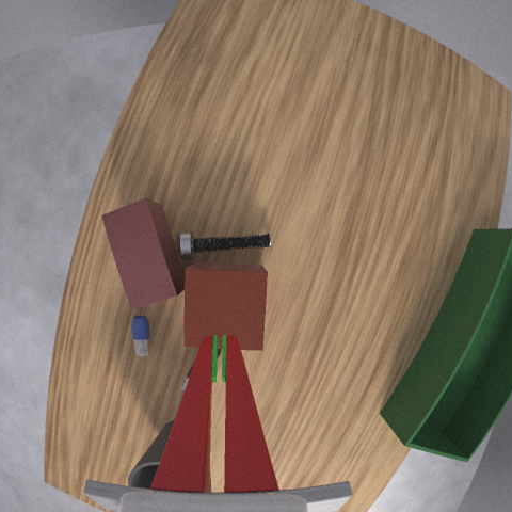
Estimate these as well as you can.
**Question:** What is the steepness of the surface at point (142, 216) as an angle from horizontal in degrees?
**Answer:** 0

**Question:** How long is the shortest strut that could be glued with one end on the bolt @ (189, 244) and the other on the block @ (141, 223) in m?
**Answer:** 0.005

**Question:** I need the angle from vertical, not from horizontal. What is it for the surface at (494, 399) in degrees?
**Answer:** 0

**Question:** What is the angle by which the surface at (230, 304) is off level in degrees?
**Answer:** 0

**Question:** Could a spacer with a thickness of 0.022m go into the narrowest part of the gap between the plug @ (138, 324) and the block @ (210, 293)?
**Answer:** yes

